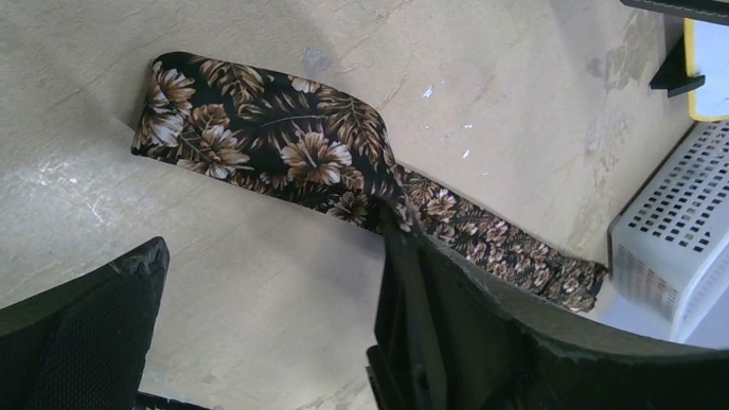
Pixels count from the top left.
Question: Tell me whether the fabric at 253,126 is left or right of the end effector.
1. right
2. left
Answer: 2

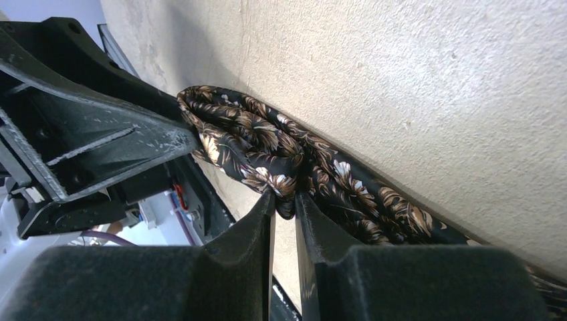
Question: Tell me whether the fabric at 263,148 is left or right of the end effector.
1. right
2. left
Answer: 2

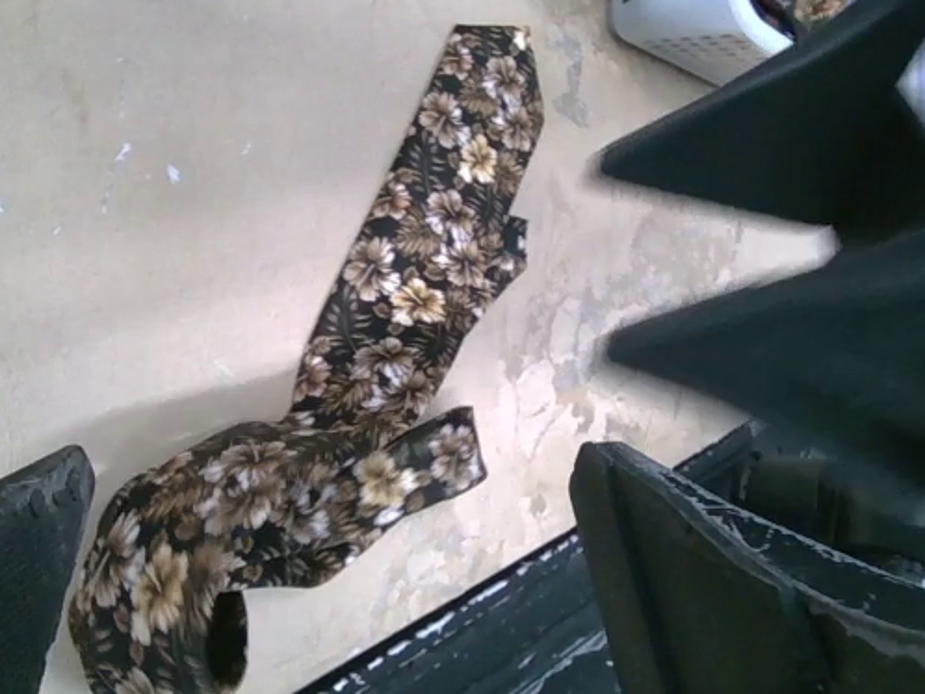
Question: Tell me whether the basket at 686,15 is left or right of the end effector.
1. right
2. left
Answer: 1

